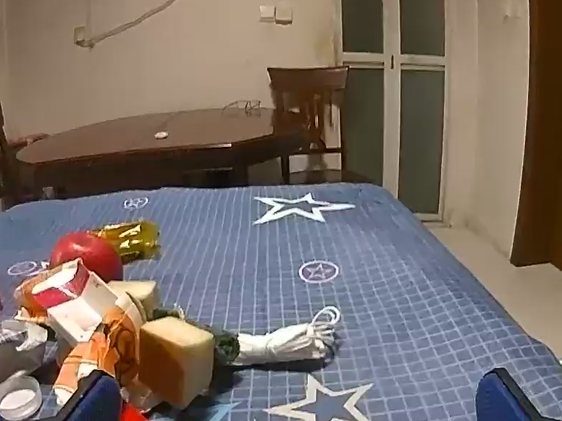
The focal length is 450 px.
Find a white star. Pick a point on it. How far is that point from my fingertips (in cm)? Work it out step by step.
Where the fingertips would meet: at (301, 366), depth ≈ 12.9 cm
White star: at (281, 207), depth ≈ 70.3 cm
Ahead = object depth − fingertip depth = 70.3 − 12.9 = 57.4 cm
Right of the fingertips ≈ -2.7 cm
Down from the fingertips ≈ -9.5 cm
Distance = √(ahead² + right² + down²) = √(57.4² + (-2.7)² + (-9.5)²) = 58.2 cm
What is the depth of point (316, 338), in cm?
33.0
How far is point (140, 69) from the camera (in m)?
2.15
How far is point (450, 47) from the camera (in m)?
2.34
